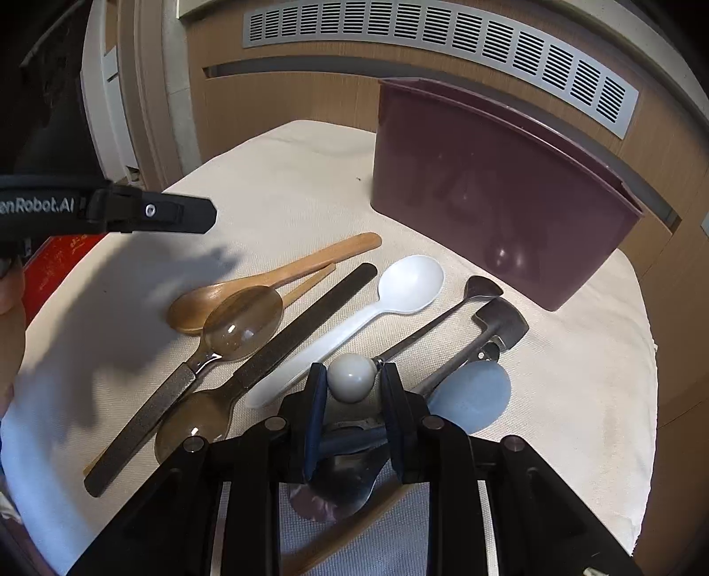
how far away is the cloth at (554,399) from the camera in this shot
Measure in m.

That's 0.121m.

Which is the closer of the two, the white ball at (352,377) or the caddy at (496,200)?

the white ball

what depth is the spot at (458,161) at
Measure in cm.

13.8cm, roughly.

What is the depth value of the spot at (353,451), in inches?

It's roughly 4.0in from the lens.

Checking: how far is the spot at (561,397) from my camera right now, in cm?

The depth is 12.2cm.

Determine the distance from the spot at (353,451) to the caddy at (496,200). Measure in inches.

It's about 6.1in.

